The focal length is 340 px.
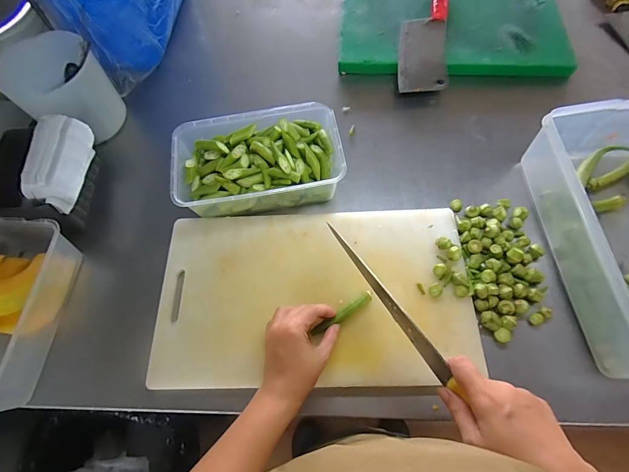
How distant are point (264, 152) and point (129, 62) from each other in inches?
15.71

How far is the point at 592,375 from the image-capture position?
43.6 cm

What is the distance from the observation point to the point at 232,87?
2.400 feet

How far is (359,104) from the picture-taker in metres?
0.655

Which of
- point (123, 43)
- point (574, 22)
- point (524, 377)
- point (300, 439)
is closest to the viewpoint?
point (524, 377)

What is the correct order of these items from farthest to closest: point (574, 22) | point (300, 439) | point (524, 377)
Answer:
point (300, 439) → point (574, 22) → point (524, 377)

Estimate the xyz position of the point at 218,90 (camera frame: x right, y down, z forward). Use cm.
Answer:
(-20.2, -30.5, 72.4)

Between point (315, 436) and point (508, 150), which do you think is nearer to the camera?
point (508, 150)

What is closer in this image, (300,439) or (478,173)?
(478,173)

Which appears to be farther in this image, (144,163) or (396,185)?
(144,163)

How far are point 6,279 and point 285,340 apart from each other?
42.9 centimetres

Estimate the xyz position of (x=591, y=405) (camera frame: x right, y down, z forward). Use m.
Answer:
(0.342, 0.209, 0.424)

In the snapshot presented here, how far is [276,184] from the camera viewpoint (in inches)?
20.48

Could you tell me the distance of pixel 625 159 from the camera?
56.9 centimetres

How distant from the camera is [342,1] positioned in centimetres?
76.3

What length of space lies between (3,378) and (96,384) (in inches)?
4.19

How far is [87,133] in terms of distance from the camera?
0.540m

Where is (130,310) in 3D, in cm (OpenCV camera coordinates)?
(-30.2, 12.2, 56.6)

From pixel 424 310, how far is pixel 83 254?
1.705ft

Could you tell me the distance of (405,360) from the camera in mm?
438

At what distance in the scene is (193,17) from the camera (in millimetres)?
790

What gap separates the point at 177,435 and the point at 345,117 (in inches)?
28.08

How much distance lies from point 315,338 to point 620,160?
1.919 feet
